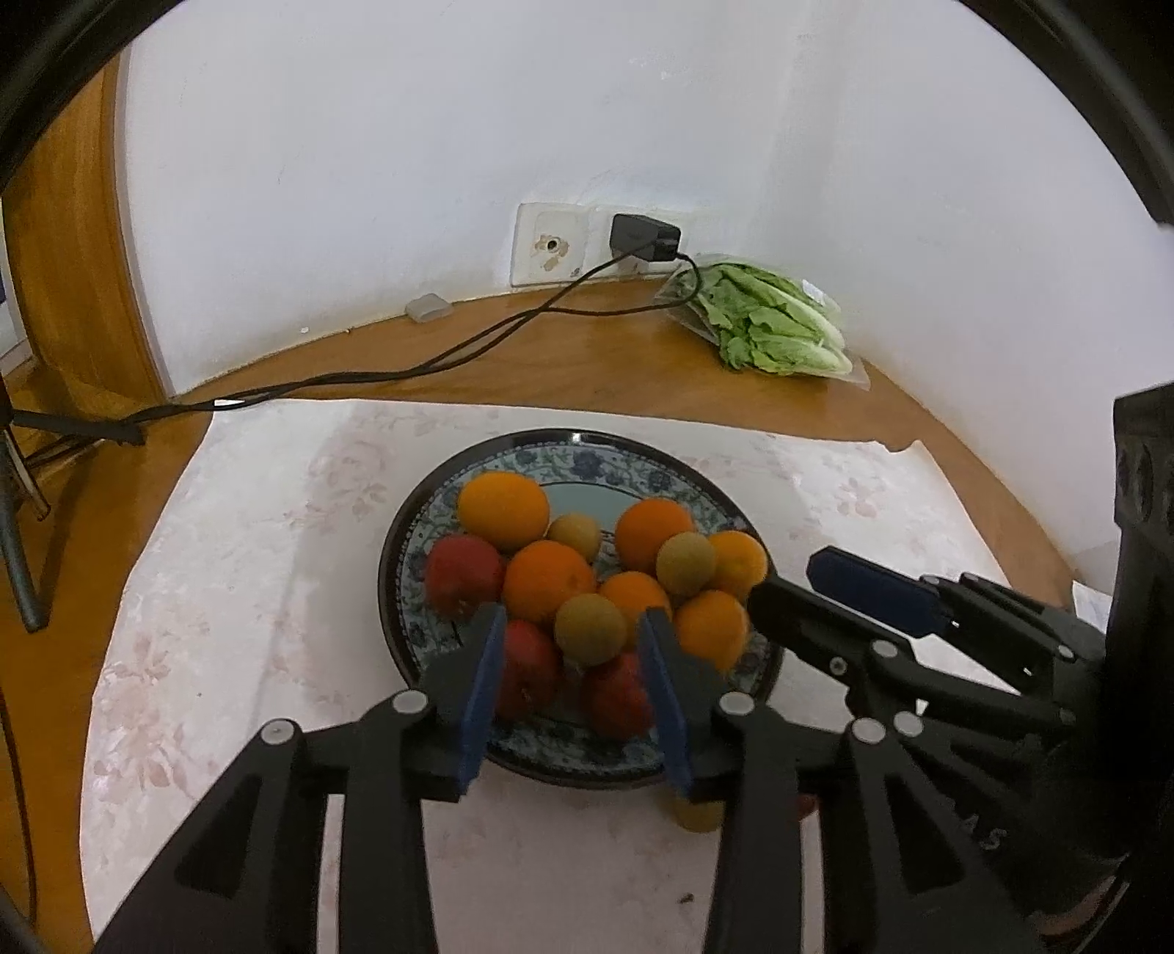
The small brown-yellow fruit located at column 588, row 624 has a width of 2cm.
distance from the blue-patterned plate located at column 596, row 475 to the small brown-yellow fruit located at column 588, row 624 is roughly 11cm
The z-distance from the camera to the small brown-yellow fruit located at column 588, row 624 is 14cm.
